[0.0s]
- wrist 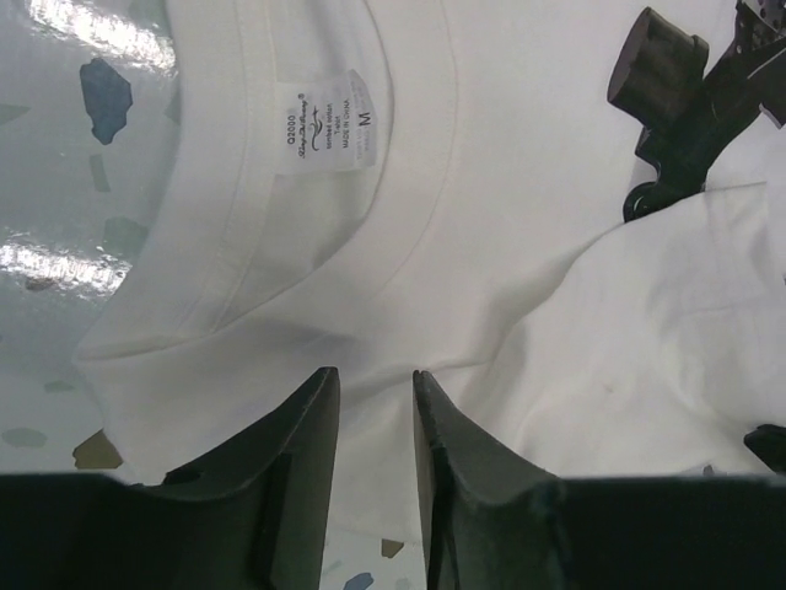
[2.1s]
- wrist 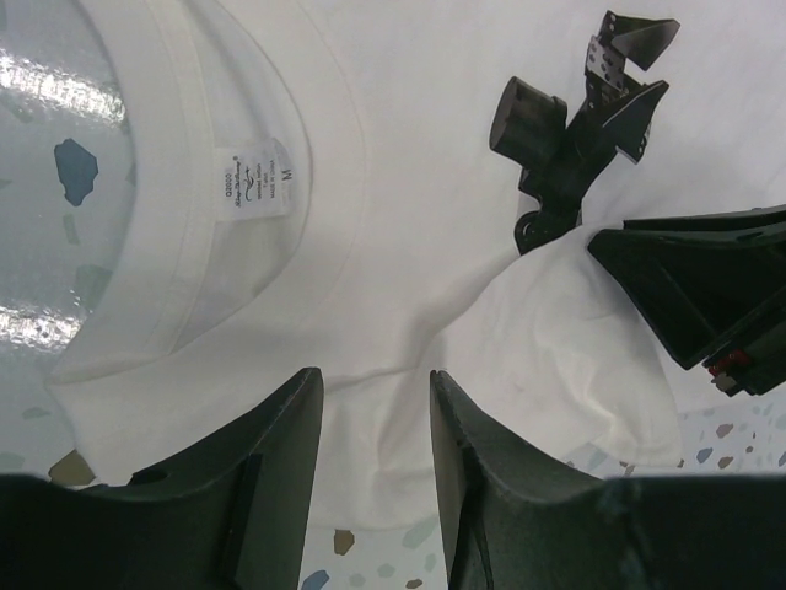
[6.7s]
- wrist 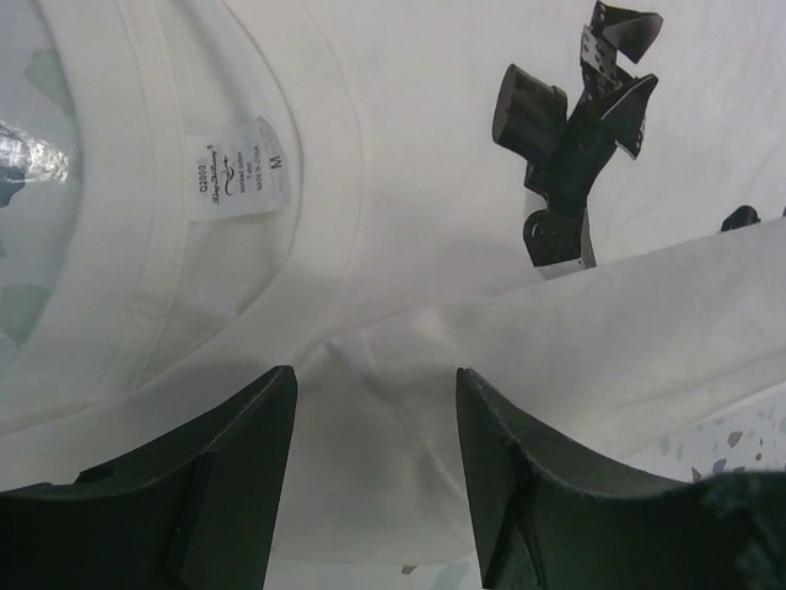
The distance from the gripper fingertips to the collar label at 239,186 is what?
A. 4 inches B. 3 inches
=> B. 3 inches
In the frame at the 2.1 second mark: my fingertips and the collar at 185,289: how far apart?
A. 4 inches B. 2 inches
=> A. 4 inches
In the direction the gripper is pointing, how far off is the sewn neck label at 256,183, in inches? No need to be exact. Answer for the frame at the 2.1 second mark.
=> 3 inches
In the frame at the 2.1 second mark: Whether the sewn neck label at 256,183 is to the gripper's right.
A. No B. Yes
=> A. No
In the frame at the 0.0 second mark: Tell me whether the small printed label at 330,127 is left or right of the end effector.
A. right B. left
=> B. left
